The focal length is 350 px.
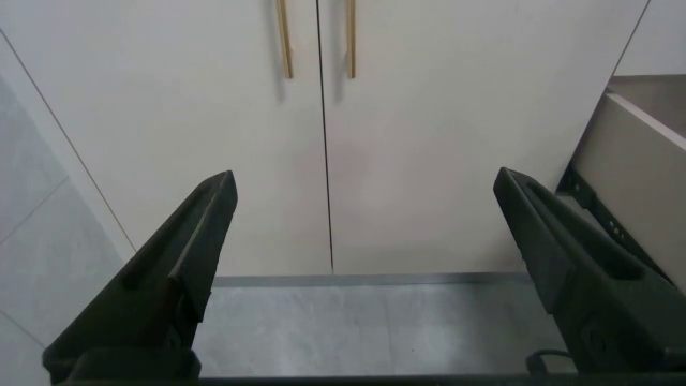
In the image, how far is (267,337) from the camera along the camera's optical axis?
2.534 ft

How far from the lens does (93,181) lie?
58.3cm

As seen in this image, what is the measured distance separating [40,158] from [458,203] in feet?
2.236

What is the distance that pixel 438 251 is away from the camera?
0.720 m

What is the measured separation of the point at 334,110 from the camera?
1.671ft

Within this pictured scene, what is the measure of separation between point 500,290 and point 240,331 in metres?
0.623

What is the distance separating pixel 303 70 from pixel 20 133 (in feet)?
1.362

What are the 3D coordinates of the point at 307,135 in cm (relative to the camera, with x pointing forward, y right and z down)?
(53.6, -5.3, -9.5)

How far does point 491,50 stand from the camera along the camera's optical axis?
0.456 meters

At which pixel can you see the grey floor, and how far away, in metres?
(354, 321), 0.803 metres

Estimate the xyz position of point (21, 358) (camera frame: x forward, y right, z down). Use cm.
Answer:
(49.8, -46.0, 23.1)

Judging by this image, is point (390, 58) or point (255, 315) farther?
point (255, 315)

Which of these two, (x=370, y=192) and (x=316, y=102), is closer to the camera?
(x=316, y=102)

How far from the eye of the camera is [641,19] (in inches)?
17.12

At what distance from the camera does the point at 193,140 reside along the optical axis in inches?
21.12

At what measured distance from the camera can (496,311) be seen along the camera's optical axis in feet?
2.660

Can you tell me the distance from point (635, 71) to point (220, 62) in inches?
22.35
